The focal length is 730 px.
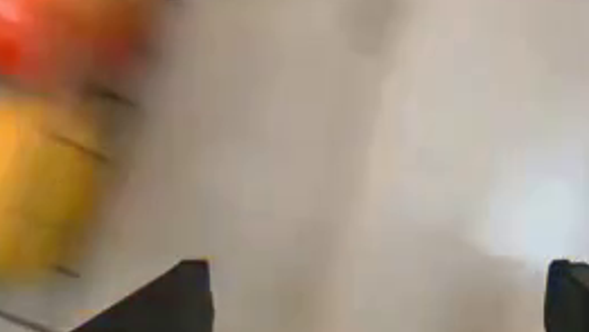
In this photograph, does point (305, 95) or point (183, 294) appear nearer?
point (183, 294)

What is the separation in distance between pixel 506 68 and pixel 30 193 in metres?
0.188

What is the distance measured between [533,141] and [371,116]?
0.215ft

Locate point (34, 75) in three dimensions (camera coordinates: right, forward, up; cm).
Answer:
(-9.1, 25.8, 3.2)

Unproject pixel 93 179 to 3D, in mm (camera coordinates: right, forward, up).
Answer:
(-76, 281, -5)

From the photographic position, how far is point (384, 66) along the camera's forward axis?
0.301 meters

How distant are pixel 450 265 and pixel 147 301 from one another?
213 millimetres

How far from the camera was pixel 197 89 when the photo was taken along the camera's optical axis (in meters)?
0.312

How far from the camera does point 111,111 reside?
315 millimetres

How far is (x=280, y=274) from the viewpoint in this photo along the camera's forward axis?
297 millimetres

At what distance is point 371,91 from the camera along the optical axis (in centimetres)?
30.0

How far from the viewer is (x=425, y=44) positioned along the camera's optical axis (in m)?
0.300

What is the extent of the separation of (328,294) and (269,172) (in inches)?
2.17

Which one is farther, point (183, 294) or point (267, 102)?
point (267, 102)

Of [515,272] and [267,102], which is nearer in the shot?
[515,272]

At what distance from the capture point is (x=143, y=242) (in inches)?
12.09

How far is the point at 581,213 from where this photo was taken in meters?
0.282

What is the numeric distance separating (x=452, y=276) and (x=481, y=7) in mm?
110

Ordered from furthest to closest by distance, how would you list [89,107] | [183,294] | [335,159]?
[335,159]
[89,107]
[183,294]

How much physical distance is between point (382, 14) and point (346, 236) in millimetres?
93

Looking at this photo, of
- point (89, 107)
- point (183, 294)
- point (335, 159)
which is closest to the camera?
point (183, 294)

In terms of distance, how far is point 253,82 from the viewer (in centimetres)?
30.9

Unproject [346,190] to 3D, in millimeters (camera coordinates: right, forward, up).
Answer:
(21, 297, -10)
